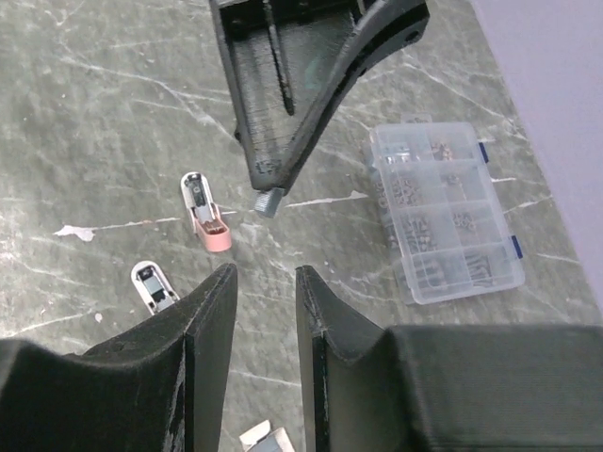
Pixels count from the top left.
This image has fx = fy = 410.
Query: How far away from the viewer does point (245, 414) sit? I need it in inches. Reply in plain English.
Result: Seen from the camera, point (245, 414) lies at a depth of 14.5 in.
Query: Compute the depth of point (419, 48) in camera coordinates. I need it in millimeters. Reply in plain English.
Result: Point (419, 48) sits 584 mm from the camera.
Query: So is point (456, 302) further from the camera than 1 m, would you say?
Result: no
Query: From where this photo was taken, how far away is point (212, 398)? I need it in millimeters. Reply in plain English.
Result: Relative to the camera, point (212, 398) sits at a depth of 99 mm.
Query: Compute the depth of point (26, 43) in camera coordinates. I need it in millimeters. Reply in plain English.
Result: The z-distance from the camera to point (26, 43) is 418 mm.
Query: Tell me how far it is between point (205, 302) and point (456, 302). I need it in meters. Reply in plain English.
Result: In the real scene, point (205, 302) and point (456, 302) are separated by 0.422 m, point to point.
